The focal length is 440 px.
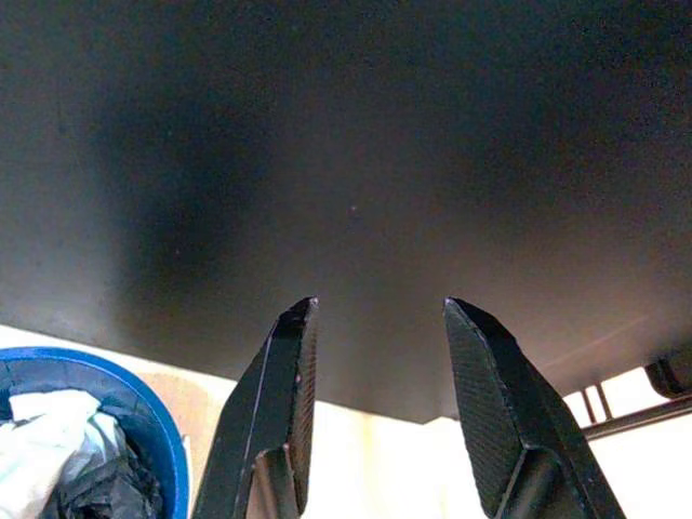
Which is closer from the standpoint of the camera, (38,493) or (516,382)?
(516,382)

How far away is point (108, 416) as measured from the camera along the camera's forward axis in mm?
543

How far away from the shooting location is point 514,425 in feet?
0.228

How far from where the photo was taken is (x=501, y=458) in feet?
0.244

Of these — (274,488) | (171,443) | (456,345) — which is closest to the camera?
(274,488)

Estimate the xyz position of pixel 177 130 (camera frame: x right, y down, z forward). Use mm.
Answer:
(-142, -104, 366)

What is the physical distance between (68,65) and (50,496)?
45.9 centimetres

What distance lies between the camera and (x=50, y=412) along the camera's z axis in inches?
20.13

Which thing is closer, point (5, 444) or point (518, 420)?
point (518, 420)

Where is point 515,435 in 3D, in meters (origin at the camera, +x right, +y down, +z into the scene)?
(0.027, 0.029, 0.069)

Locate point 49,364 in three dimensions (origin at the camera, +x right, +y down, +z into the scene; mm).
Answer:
(-330, 123, 480)

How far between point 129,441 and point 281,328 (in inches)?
22.25

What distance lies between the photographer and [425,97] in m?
0.327

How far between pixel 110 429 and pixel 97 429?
1.4 centimetres

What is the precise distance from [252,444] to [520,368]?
48 millimetres

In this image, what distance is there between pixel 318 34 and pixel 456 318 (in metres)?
0.256

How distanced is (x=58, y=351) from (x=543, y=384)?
539 millimetres

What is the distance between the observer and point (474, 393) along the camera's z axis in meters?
0.089

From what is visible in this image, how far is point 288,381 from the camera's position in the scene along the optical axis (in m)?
0.077

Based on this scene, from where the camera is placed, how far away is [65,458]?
0.504 metres

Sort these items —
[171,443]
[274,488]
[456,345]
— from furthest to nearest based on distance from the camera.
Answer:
[171,443], [456,345], [274,488]

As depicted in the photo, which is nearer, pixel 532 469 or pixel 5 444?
pixel 532 469

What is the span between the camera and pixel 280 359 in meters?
0.081
